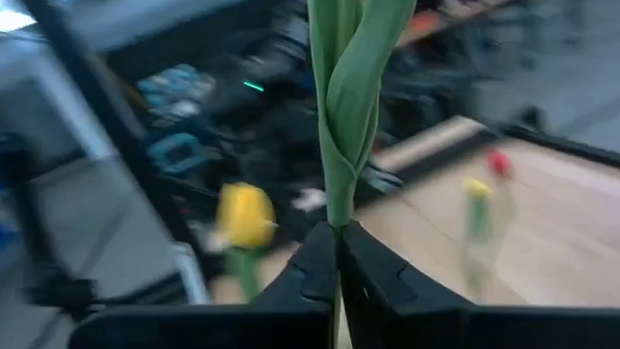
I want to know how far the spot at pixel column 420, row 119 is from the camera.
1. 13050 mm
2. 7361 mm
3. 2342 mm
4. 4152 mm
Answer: 3
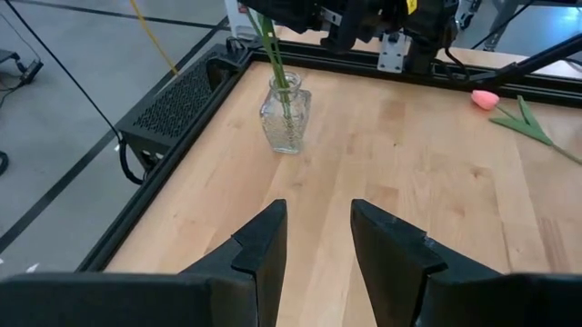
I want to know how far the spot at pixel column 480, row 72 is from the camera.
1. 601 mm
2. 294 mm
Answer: 1
